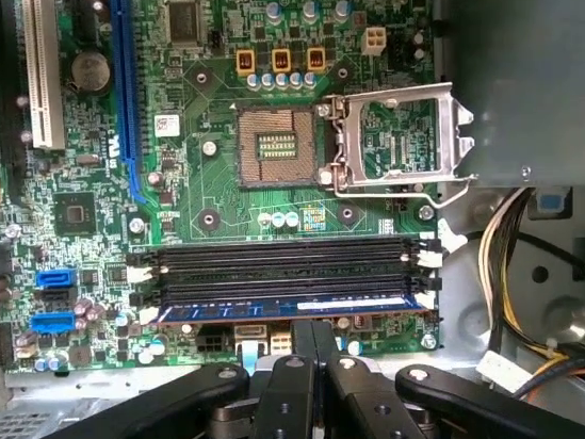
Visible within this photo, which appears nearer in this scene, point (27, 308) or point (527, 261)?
point (27, 308)

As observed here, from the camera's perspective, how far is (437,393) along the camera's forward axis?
0.102 metres

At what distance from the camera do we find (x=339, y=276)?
0.227m

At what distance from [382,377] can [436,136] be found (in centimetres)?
14.8

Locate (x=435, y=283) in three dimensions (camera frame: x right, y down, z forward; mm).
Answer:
(73, 33, 218)

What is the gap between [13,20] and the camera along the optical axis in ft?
0.695

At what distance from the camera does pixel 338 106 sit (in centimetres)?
22.1

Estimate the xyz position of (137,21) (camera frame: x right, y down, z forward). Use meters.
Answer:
(-0.082, -0.105, 0.219)

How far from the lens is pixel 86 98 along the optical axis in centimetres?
21.9

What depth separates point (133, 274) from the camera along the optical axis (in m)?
0.209

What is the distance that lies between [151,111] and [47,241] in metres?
0.091

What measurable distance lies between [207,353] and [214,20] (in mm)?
180

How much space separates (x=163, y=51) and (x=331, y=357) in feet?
0.589

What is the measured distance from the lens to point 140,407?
0.303ft

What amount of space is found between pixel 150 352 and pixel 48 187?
10.6cm

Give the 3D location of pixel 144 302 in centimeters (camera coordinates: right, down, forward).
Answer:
(-7.6, 4.2, 21.4)

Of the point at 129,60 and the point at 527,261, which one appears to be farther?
the point at 527,261

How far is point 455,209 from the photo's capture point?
243 millimetres

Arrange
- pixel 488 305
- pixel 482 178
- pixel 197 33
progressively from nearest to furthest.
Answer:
pixel 482 178 → pixel 197 33 → pixel 488 305

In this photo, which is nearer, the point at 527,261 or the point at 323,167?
the point at 323,167

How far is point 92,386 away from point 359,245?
0.174m

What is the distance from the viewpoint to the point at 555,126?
5.80 inches

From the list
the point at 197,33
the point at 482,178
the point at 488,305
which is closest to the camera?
the point at 482,178
